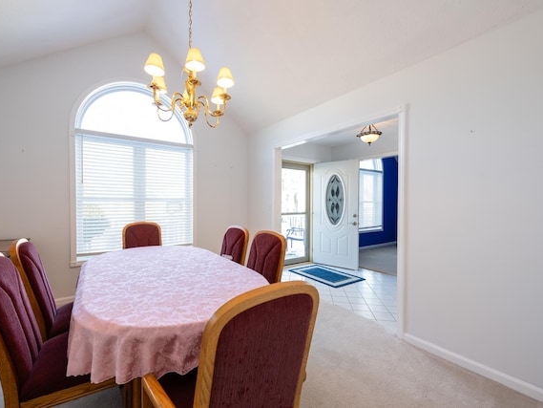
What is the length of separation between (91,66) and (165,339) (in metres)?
3.54

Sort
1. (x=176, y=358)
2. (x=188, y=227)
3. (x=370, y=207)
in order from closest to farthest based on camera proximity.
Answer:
(x=176, y=358) → (x=188, y=227) → (x=370, y=207)

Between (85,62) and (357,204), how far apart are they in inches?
179

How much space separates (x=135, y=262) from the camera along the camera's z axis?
6.31ft

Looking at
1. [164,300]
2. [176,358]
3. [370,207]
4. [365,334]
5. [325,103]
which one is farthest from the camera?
[370,207]

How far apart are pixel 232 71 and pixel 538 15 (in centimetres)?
284

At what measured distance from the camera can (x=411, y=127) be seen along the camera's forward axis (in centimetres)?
228

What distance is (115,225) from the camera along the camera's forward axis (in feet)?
10.6

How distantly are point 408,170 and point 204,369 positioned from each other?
2.31 meters

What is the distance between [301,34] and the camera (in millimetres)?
2422

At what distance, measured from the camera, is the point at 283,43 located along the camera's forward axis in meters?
2.59

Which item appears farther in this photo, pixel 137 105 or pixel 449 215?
pixel 137 105

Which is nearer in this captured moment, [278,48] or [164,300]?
[164,300]

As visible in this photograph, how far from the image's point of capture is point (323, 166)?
5.06 meters

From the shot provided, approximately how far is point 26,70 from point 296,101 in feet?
10.2

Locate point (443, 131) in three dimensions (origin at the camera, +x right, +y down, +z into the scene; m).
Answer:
(1.42, -0.60, 2.09)

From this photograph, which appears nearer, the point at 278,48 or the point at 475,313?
the point at 475,313

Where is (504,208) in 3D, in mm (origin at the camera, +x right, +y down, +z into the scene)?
(1648, 35, 1805)

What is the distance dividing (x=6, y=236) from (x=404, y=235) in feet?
13.3

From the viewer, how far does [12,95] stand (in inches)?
100.0

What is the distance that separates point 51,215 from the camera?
2740 millimetres

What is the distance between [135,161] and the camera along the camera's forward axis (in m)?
3.35

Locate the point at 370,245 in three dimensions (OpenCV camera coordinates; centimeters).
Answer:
(271, 113, 684)
